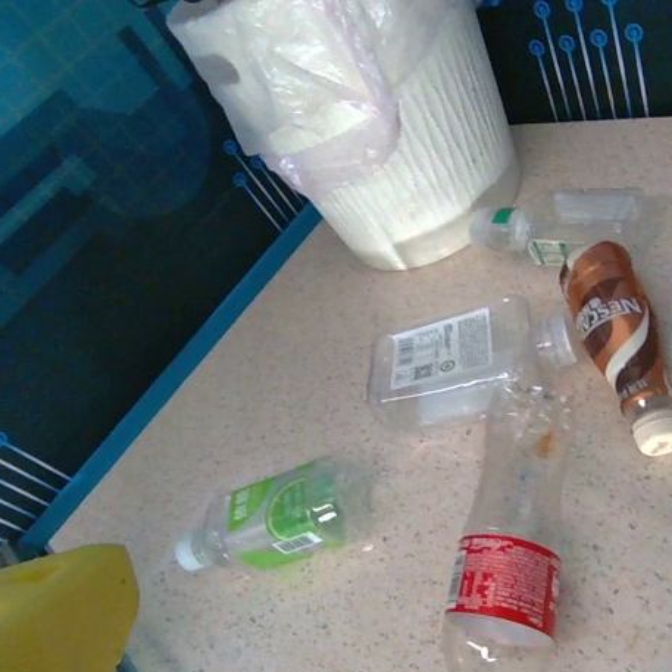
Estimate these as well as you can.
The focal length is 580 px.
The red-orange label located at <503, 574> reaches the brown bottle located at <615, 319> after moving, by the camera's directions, 3.5 inches to the right, 5.7 inches up and 3.1 inches forward.
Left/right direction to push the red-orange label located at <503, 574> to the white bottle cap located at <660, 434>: right.
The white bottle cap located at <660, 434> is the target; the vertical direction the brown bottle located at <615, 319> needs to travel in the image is down.
